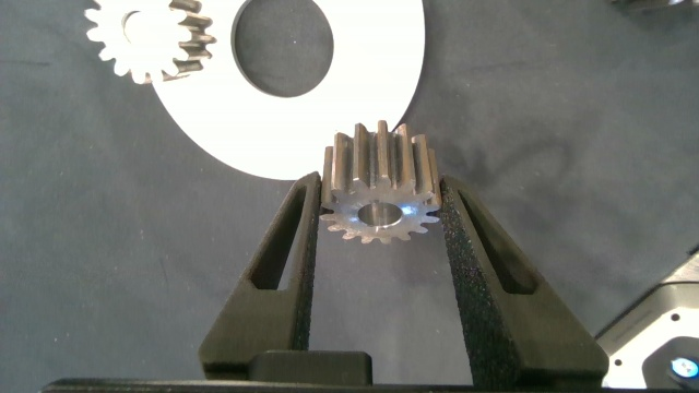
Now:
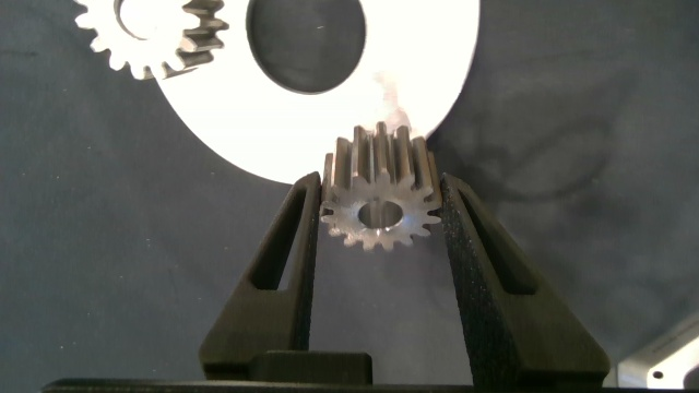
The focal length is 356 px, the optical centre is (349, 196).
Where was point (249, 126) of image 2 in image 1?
[234, 126]
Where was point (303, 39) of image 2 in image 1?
[280, 52]
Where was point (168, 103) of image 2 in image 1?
[163, 105]
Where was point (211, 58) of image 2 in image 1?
[201, 67]
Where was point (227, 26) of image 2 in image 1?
[215, 41]
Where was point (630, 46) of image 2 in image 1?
[555, 58]
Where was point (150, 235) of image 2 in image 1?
[143, 227]
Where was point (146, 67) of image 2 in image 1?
[147, 73]
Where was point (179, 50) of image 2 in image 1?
[175, 59]
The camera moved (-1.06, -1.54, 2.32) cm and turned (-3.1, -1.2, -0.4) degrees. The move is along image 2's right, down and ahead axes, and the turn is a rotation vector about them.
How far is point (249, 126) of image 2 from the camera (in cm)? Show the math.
Match in image 1: (234, 126)
Lens distortion: small
Corrected for the turn = (234, 126) rotated by (3.1, 1.2, 0.4) degrees = (241, 106)
Parallax in y = 106 - 126 = -20 px
Pixels from centre = 106 - 196 = -90 px
Depth = (focal length · move down - pixels from centre · move ahead) / parallax = (356 · (-1.54) - (-90) · 2.32) / (-20) = (-548.24 - (-208.8)) / (-20) = -339.44 / (-20) = 17.0 cm
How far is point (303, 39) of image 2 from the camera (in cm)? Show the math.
Match in image 1: (280, 52)
Lens distortion: small
Corrected for the turn = (280, 52) rotated by (3.1, 1.2, 0.4) degrees = (287, 29)
Parallax in x = 287 - 303 = -16 px
Pixels from centre = 287 - 349 = -62 px
Depth = (focal length · move right - pixels from centre · move ahead) / parallax = (356 · (-1.06) - (-62) · 2.32) / (-16) = (-377.36 - (-143.84)) / (-16) = -233.52 / (-16) = 14.6 cm
